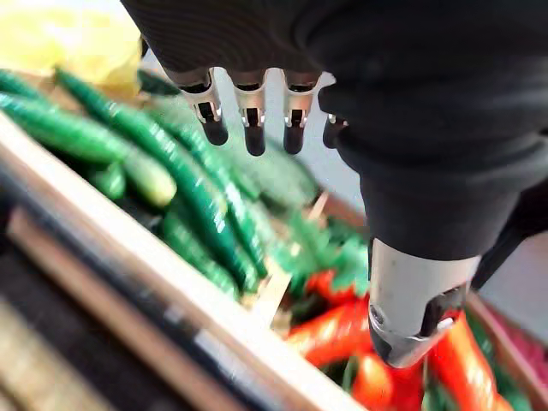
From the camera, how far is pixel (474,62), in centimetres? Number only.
4.1
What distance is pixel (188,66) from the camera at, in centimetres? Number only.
9.7
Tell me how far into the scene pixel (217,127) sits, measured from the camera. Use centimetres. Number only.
16.0
